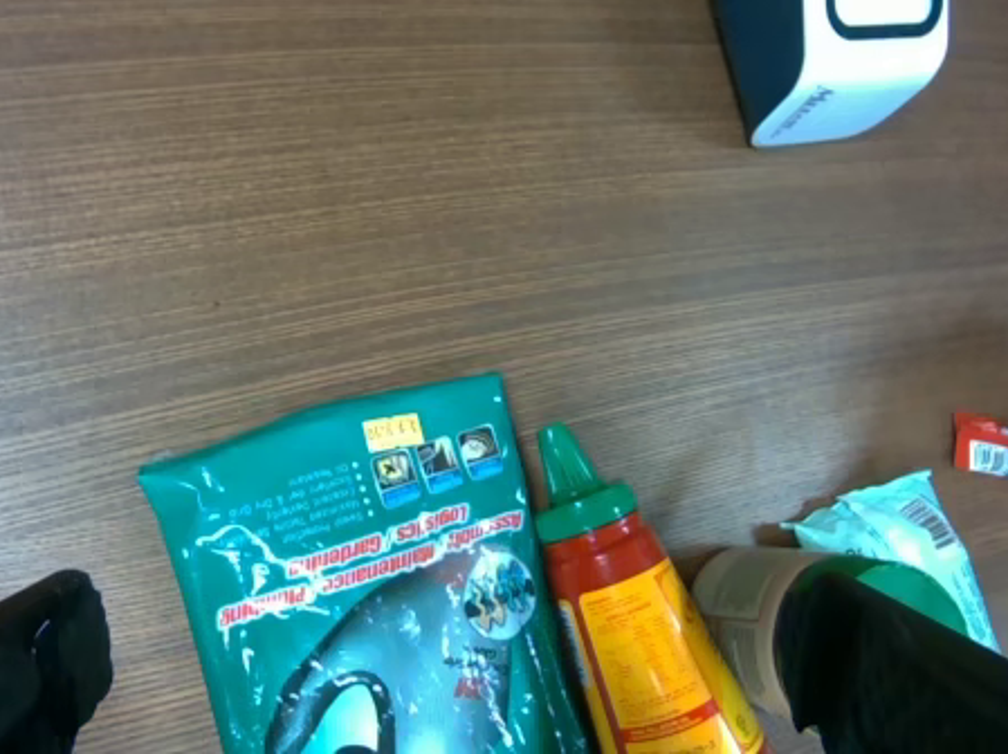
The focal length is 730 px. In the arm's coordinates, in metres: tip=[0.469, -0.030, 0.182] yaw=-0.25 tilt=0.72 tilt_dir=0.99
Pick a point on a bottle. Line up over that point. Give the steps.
Bottle: at (670, 707)
Going straight down, the gripper lands at: (320, 546)
Offset right in the picture ≈ 0.119 m
Offset up in the picture ≈ -0.055 m
Picture right, in the arm's axes = (cos(yaw), sin(yaw)) = (cos(-0.25), sin(-0.25)) = (0.969, -0.247)
Picture up, in the arm's axes = (-sin(yaw), cos(yaw)) = (0.247, 0.969)
Move = offset right · picture right + offset up · picture up = 0.119 · (0.969, -0.247) + (-0.055) · (0.247, 0.969) = (0.102, -0.083) m
New position = tip + move = (0.469, -0.030) + (0.102, -0.083) = (0.571, -0.113) m
Distance to move = √(0.102² + (-0.083)²) = 0.132 m
Lined up to begin with (within 0.02 m)? 0.132 ≥ 0.02, so no
